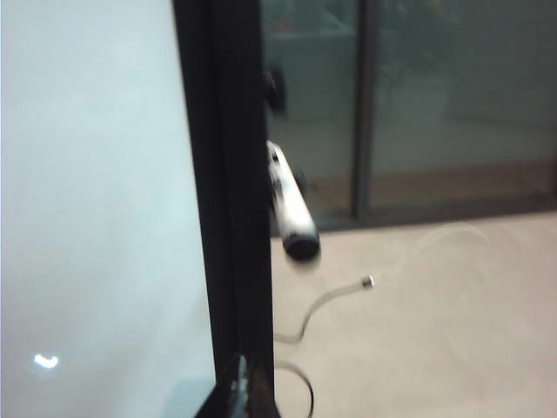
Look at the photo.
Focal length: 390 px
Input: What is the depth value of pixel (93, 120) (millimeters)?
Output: 187 millimeters
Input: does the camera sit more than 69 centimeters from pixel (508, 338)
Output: yes
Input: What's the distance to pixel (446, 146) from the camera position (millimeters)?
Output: 1712 millimeters
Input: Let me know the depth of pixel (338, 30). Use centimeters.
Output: 144.5 centimeters
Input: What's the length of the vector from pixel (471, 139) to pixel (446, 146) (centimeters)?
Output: 11.3 centimeters
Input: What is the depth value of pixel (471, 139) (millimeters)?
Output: 1713 millimeters
